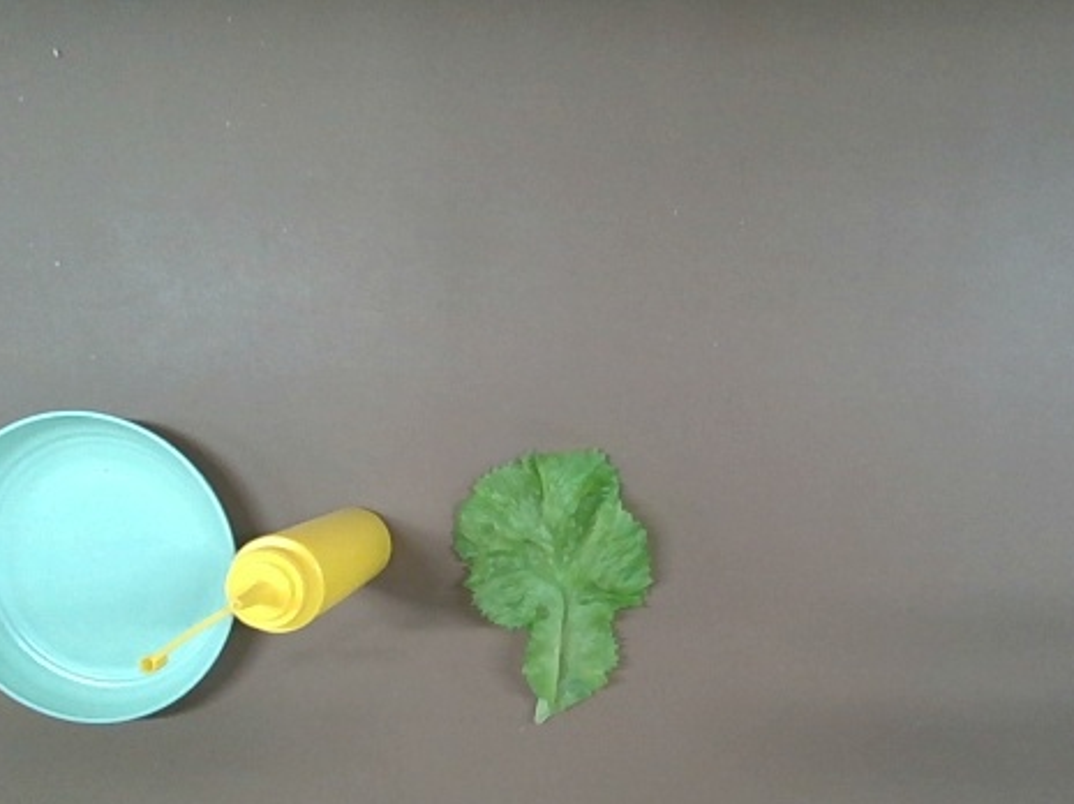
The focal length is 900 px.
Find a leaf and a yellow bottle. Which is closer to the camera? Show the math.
Leaf: pixel (550, 541), depth ≈ 54.6 cm
Yellow bottle: pixel (292, 571), depth ≈ 41.9 cm
Comparison: 41.9 < 54.6
Closer: yellow bottle
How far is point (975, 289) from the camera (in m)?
0.525
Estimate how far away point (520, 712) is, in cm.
57.6
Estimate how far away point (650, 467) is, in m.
0.551
